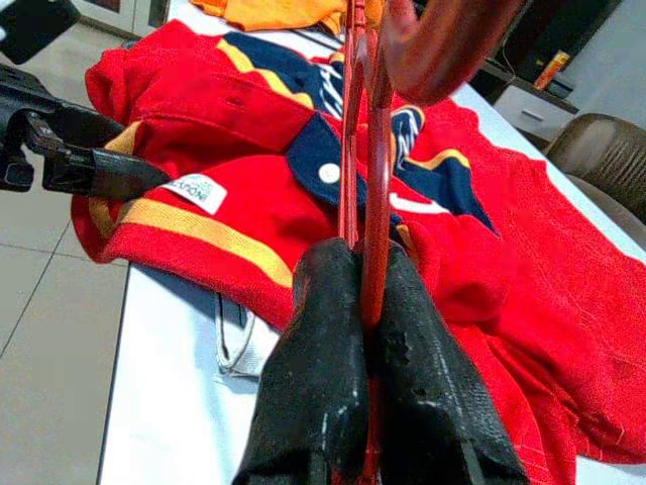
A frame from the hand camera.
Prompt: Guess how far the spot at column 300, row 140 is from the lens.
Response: 28.4 centimeters

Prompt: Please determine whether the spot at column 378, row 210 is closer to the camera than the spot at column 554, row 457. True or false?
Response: True

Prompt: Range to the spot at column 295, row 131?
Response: 28.9 centimeters

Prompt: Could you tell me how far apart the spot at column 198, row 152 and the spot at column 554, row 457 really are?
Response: 28.3 centimeters

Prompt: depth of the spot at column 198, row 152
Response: 28.1 centimeters

